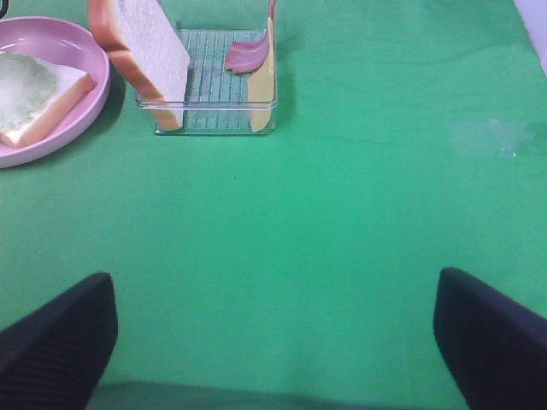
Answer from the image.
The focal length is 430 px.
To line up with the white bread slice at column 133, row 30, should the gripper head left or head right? Left.
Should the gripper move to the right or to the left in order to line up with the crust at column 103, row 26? Left.
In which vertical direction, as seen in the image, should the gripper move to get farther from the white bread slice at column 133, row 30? Down.
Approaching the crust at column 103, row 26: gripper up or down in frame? Up.
